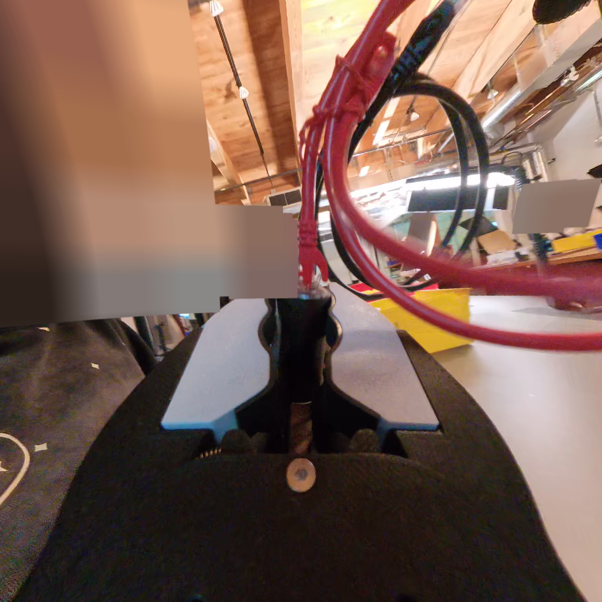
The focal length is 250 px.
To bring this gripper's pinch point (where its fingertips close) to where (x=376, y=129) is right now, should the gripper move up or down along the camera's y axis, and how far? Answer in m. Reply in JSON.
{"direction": "up", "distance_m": 2.627}

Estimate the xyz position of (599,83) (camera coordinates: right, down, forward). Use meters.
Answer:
(4.322, -3.139, 3.652)

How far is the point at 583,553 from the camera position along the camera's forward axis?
131 mm

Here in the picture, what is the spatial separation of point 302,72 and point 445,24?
10.983ft

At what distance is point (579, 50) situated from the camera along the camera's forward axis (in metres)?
2.562

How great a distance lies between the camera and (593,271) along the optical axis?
1.597 m

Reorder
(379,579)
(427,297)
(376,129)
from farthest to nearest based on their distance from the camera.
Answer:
1. (376,129)
2. (427,297)
3. (379,579)

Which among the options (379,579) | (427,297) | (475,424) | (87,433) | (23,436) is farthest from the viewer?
(427,297)

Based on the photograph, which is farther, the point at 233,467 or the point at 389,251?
the point at 389,251

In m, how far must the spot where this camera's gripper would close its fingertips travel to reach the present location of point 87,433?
0.195

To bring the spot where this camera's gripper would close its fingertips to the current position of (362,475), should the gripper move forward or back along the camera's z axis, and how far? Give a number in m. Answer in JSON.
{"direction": "back", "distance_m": 0.095}

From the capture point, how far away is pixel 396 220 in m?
4.701

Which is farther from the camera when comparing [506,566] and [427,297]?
[427,297]

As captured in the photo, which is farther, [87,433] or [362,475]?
[87,433]

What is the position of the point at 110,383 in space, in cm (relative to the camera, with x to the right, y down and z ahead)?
(-17.9, 7.7, 23.7)

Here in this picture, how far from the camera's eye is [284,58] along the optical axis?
2.745 meters

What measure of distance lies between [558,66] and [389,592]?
463.1 cm

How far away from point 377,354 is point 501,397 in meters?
0.297

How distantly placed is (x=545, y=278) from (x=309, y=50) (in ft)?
12.401

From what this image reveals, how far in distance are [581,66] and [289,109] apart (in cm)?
342.4

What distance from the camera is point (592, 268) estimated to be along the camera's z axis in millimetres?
1646

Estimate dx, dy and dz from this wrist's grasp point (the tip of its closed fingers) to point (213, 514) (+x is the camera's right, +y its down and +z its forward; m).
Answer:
(-0.015, 0.046, -0.100)

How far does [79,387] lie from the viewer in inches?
8.31

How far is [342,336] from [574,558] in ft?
0.584

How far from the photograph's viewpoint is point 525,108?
384.6 cm

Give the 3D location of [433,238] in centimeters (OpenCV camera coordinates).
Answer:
(64.6, -30.6, 123.4)

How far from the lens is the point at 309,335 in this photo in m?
0.109
